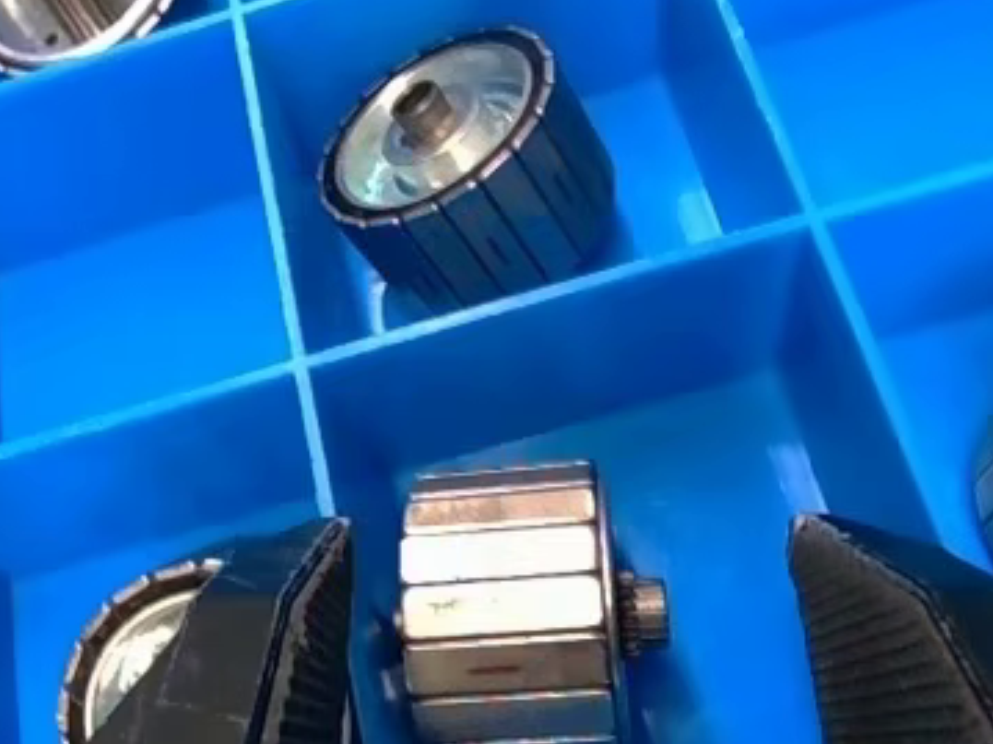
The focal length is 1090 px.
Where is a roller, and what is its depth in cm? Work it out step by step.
Position in the image: (510, 618)
Edges: (399, 627), (667, 627)
Span in the image = 667 - 399 = 268 px
Real span ≈ 2.8 cm
Distance from the camera = focal length * real span / span in the image = 1090 * 2.8 / 268 = 11.4 cm
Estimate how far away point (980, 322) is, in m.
0.138
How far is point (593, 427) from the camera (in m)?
0.143
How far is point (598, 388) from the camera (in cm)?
13.5
